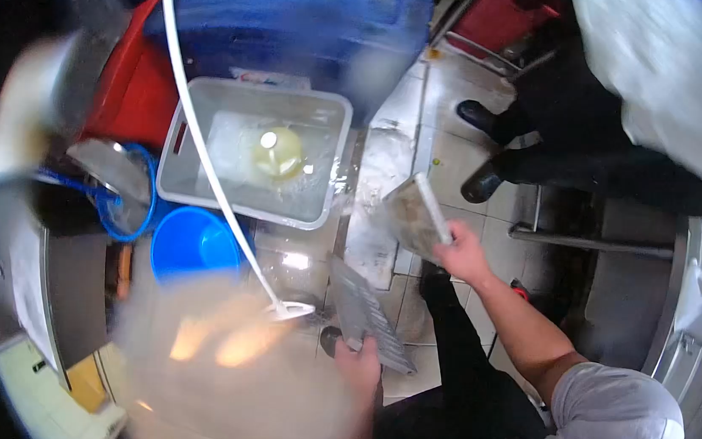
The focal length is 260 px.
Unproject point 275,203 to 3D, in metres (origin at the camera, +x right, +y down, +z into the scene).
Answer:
(-0.259, -0.056, 0.864)

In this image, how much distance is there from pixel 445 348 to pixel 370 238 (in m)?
0.503

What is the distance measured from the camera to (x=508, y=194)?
990 mm

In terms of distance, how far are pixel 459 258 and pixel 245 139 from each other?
787 mm

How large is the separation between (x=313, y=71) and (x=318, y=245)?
615 mm

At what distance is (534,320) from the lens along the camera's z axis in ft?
1.061

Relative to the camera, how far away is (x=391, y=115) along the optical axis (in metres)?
1.004

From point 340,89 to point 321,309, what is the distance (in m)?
0.710

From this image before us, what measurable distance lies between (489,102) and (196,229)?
128.5 cm

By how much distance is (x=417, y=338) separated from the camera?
102.2 cm

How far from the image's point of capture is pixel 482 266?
1.309 feet

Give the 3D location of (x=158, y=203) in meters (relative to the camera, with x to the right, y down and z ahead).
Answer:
(-0.569, -0.050, 0.616)

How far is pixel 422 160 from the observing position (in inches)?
39.22

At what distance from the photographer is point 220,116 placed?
0.827 meters

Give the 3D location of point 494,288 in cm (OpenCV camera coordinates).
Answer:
(23.5, 11.4, 37.2)

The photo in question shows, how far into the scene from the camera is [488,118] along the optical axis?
93.7cm

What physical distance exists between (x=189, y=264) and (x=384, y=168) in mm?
852

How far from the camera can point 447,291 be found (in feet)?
2.133
